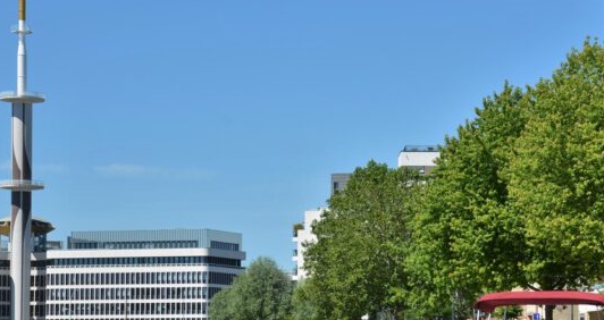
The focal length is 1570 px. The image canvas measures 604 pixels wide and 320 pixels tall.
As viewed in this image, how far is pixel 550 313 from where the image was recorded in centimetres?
6695

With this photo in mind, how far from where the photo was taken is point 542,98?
7596 cm

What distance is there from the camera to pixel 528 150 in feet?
234

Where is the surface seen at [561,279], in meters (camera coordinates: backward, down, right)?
(-77.35, 5.96, 12.91)

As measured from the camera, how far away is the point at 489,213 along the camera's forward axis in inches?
3061

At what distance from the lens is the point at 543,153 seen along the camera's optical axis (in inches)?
2645

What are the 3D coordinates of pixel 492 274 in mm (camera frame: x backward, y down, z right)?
(-77339, 5661, 9432)

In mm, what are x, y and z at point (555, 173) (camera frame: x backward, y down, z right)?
(-66816, 550, 10885)

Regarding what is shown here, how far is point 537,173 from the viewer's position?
6960cm

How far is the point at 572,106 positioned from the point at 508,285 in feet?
40.2

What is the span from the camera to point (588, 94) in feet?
224

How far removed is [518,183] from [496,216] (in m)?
4.82

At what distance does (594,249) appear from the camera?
210 ft

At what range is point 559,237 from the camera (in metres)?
66.3
